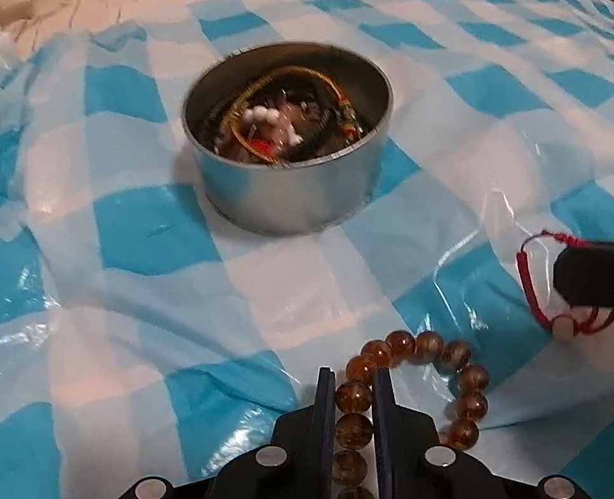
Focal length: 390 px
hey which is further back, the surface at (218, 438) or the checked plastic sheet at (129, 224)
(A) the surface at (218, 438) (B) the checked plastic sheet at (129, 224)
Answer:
(B)
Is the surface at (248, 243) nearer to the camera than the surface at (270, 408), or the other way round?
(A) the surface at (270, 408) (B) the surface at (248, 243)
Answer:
(A)
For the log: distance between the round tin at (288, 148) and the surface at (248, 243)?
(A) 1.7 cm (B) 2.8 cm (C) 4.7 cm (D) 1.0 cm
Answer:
(C)
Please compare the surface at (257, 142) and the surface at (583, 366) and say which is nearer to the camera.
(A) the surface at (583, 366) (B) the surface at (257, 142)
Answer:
(A)
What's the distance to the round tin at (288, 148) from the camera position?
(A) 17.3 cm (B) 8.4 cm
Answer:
(A)
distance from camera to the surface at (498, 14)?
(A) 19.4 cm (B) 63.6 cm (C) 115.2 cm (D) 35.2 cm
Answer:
(D)
